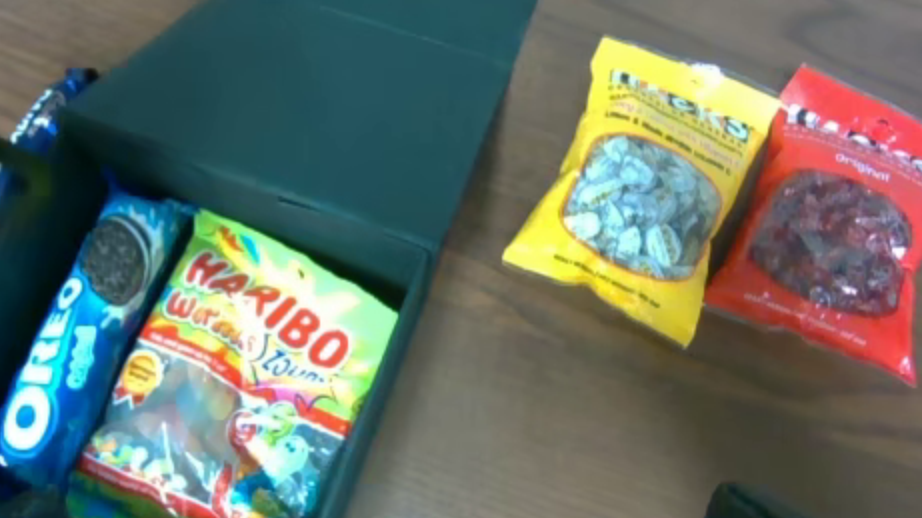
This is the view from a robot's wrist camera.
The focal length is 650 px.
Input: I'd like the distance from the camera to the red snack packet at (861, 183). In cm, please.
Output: 35.7 cm.
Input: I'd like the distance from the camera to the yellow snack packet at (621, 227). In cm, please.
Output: 35.7 cm.
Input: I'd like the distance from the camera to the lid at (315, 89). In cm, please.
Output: 36.9 cm.
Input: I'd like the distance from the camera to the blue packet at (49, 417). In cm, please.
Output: 31.4 cm.
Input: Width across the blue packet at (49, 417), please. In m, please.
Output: 0.041 m.
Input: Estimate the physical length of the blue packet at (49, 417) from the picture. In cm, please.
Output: 15.4 cm.
